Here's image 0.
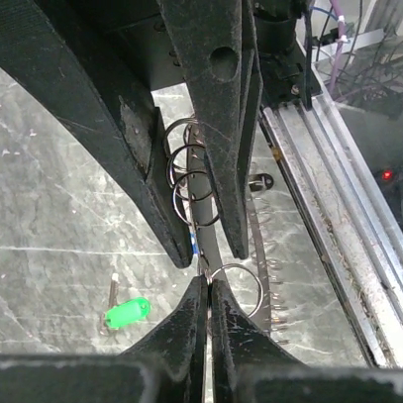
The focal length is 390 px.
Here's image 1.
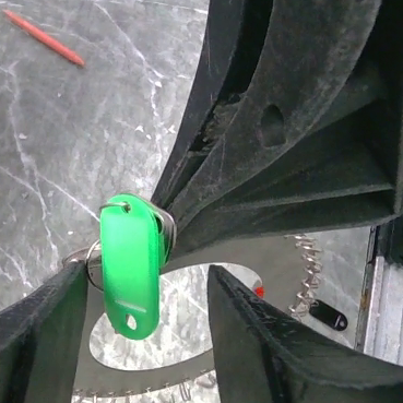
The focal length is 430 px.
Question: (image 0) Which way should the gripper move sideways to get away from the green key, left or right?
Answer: Right

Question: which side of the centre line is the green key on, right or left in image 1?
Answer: Left

